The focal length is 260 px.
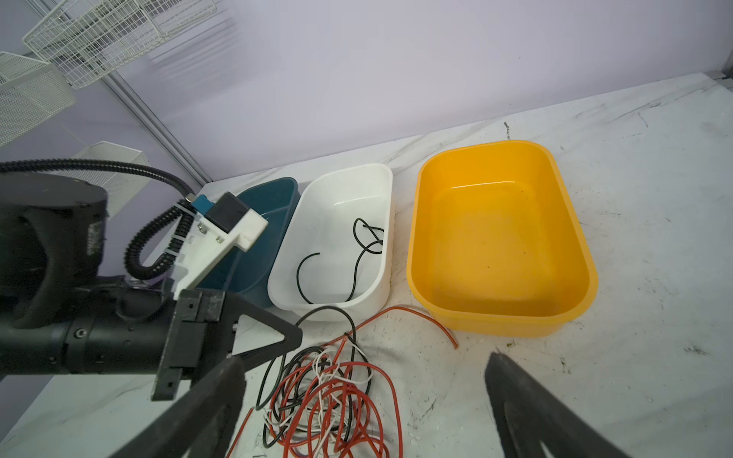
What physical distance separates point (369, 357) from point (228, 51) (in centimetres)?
61.4

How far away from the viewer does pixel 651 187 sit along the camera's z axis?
0.313m

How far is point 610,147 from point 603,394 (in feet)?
1.055

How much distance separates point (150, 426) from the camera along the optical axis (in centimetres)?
6.4

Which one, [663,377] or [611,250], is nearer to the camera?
[663,377]

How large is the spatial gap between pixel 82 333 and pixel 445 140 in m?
0.537

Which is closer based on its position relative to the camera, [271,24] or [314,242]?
[314,242]

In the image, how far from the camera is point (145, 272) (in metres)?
0.202

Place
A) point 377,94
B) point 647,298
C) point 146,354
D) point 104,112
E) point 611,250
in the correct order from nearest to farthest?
1. point 146,354
2. point 647,298
3. point 611,250
4. point 377,94
5. point 104,112

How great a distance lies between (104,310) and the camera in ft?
0.568

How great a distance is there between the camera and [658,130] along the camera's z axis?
1.179ft

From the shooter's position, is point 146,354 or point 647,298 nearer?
point 146,354

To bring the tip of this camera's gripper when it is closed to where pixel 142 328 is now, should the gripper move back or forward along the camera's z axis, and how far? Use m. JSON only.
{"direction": "forward", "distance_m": 0.083}

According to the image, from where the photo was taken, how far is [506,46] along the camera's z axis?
0.446m

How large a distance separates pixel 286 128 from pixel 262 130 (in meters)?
0.071

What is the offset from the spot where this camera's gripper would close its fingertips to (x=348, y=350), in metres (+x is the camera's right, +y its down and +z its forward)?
(-0.016, 0.098, 0.219)

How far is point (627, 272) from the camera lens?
26.6 centimetres

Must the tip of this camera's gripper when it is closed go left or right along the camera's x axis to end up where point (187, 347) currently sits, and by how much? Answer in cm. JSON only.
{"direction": "left", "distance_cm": 11.6}

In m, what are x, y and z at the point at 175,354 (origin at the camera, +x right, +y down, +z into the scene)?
(-0.122, 0.081, 0.167)

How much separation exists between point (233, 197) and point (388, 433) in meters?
0.257

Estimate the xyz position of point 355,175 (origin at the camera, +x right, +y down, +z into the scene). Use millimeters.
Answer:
(-12, -75, 452)

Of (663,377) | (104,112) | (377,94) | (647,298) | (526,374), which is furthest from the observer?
(104,112)

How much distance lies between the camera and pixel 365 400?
0.855 feet

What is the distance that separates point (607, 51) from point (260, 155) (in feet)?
2.501

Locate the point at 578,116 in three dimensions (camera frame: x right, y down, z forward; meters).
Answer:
(0.362, -0.164, 0.429)

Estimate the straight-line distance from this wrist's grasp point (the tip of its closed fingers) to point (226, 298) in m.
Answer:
0.154

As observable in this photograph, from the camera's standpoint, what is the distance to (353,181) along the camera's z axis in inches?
18.09
